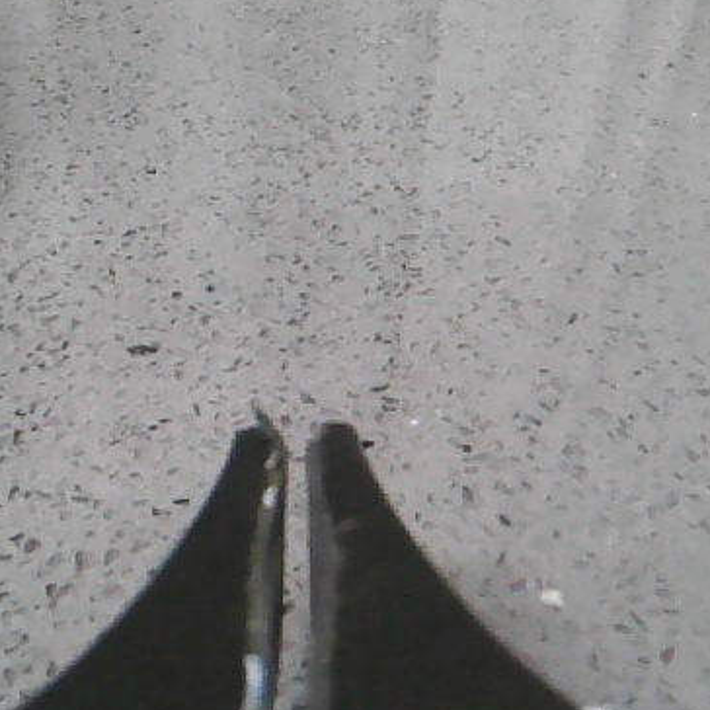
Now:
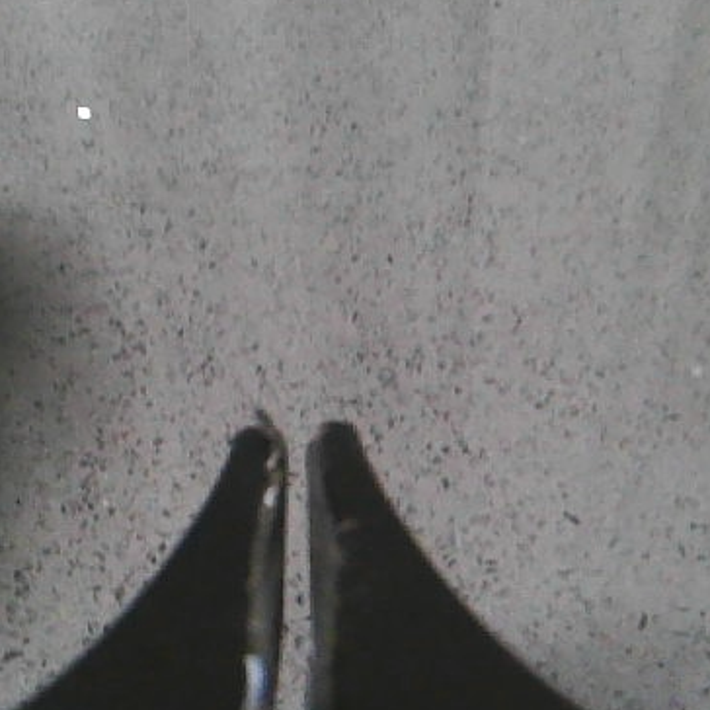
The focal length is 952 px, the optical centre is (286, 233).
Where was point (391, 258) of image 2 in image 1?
[333, 49]
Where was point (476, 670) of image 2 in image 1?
on the gripper
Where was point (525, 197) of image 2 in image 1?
[474, 15]
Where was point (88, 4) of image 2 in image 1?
out of view
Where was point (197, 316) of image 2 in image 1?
[125, 80]
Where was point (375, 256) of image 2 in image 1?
[317, 47]
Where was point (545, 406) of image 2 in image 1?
[483, 159]
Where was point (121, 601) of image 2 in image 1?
[13, 281]
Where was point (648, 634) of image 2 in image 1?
[579, 325]
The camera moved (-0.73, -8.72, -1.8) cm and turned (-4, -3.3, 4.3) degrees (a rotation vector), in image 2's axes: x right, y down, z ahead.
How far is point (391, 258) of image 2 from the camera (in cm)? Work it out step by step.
Same point in image 1: (333, 49)
Lens distortion: small
Corrected for the turn = (333, 49) rotated by (4, 3.3, -4.3) degrees = (373, -27)
Shift in y = -27 - 258 = -285 px
Pixels from centre = -27 - 233 = -260 px
Depth = (focal length * move down - pixels from centre * move ahead) / shift = (952 * (-8.72) - (-260) * (-1.8)) / (-285) = (-8301.44 - 468) / (-285) = -8769.44 / (-285) = 30.8 cm
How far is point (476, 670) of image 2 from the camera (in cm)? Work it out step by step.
Same point in image 1: it moves with the camera, so can't triangulate
Depth: about 6.6 cm
